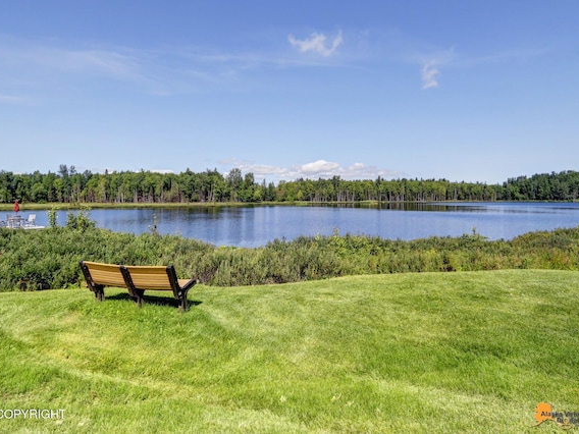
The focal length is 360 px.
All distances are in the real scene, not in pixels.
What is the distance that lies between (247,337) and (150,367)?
1.58 meters

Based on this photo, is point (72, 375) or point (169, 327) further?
point (169, 327)

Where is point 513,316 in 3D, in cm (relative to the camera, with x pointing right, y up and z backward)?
(401, -179, -664)

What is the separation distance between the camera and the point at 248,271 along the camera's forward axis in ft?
38.3

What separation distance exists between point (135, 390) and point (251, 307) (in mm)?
3231

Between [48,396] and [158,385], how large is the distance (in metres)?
1.19

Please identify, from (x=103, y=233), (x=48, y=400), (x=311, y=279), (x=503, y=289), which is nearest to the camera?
(x=48, y=400)

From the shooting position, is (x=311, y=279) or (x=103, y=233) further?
(x=103, y=233)

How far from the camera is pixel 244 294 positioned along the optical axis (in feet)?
27.0

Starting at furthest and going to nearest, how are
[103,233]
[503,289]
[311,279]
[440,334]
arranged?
1. [103,233]
2. [311,279]
3. [503,289]
4. [440,334]

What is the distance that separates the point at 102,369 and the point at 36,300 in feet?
12.0

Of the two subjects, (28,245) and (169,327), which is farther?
(28,245)

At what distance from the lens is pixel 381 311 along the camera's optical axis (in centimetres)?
701

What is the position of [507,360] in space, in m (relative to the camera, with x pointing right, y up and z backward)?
(2.97, -1.96, -5.06)

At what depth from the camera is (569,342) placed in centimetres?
553

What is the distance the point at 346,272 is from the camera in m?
12.8

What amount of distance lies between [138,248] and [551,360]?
40.0ft

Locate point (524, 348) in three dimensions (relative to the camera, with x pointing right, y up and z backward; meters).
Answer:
(3.40, -1.92, -5.37)

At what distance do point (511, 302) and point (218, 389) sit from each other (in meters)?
6.10

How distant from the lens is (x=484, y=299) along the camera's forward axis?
7606 mm

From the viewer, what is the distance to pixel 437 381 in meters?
4.58

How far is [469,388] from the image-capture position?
442 cm

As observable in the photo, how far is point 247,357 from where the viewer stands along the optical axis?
5.28 metres
